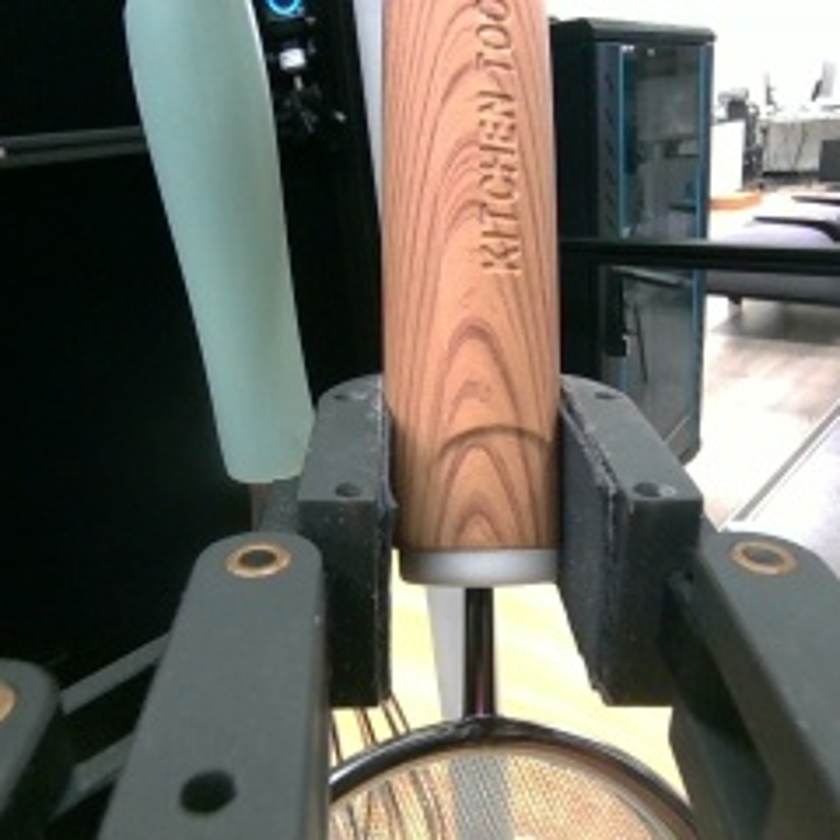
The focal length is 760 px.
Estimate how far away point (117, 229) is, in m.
1.152
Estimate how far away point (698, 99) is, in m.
1.815
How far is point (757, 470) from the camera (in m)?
2.124
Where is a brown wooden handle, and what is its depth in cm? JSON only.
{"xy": [470, 159], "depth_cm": 9.9}
